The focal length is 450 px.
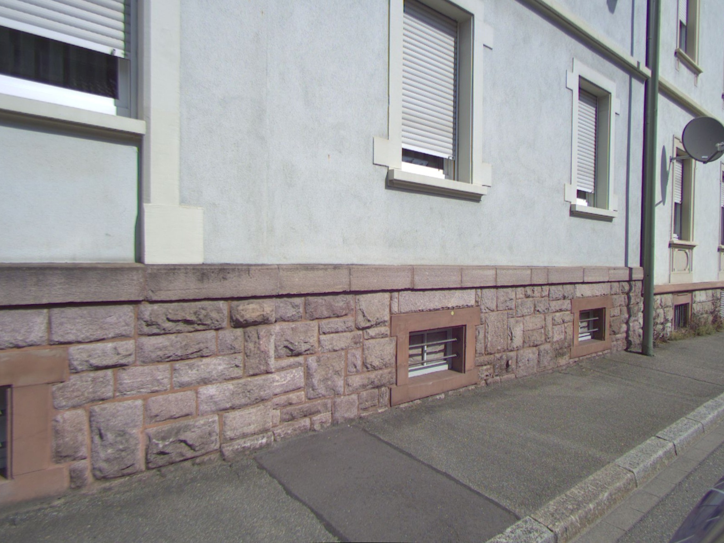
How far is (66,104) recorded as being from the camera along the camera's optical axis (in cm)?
271

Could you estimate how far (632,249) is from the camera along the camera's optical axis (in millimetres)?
7323

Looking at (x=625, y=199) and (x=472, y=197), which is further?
(x=625, y=199)

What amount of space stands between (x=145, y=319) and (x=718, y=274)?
12444mm

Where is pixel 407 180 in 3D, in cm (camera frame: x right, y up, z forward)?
(41, 80, 411)

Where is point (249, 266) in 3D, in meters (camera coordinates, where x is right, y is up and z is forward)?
(-0.77, 0.03, 3.09)

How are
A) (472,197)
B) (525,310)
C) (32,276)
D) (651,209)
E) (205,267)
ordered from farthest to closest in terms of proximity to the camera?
(651,209) > (525,310) > (472,197) > (205,267) > (32,276)

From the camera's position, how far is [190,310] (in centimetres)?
283

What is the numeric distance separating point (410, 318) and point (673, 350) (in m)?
5.74

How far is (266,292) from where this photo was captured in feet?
10.3

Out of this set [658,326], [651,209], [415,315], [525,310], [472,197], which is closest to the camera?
[415,315]

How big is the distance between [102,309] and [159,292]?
31 centimetres

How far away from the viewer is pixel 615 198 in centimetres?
687

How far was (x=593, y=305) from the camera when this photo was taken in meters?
6.47

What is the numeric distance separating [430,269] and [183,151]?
2.36 metres

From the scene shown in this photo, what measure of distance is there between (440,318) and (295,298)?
1661 millimetres

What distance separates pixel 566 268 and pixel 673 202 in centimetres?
575

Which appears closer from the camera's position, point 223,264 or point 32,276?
point 32,276

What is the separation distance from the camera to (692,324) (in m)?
9.22

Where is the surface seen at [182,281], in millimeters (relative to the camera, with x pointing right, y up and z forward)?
(-1113, -58, 2791)

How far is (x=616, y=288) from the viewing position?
22.6ft

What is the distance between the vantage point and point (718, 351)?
7579 millimetres

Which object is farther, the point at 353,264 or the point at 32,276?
the point at 353,264
